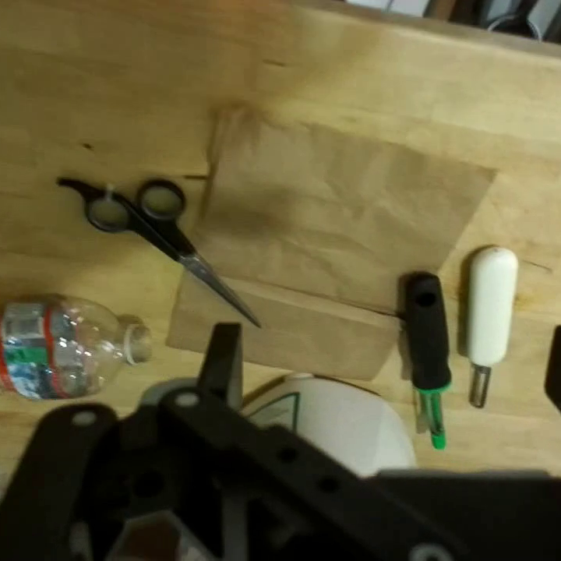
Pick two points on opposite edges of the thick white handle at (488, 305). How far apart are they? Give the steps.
Physical size ≈ 3.0 cm
Opposite edges: (468, 304), (512, 308)
Apparent size = sqrt((512 - 468)^2 + (308 - 304)^2) = 44 px
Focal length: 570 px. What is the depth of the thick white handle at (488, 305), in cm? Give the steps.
Distance = focal length * physical size / apparent size = 570 * 3.0 / 44 = 38.9 cm
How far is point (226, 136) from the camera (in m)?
0.318
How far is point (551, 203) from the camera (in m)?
0.354
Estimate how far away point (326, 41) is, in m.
0.287
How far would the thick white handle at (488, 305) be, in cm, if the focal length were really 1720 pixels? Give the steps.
Distance = focal length * physical size / apparent size = 1720 * 3.0 / 44 = 117.3 cm
